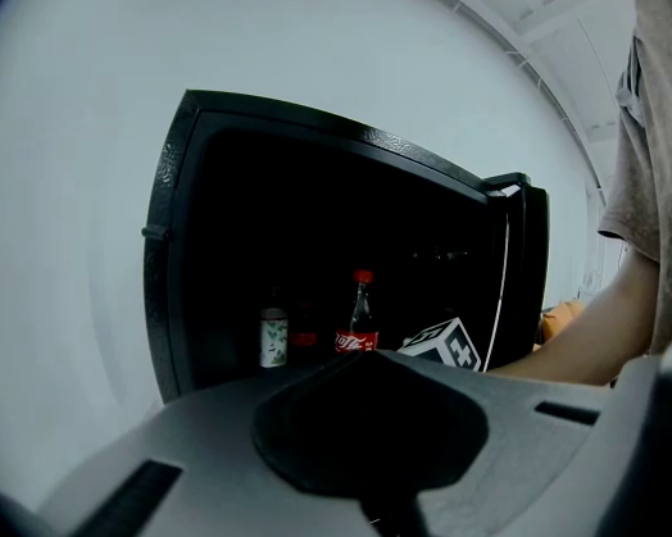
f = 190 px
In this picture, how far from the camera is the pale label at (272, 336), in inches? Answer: 15.1 in
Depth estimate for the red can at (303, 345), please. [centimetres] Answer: 40.9 cm
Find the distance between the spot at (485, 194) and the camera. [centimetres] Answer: 18.8 cm
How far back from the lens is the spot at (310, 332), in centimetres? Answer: 41.1 cm
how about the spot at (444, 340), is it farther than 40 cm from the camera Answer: no
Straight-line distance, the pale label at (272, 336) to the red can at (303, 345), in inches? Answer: 2.7 in
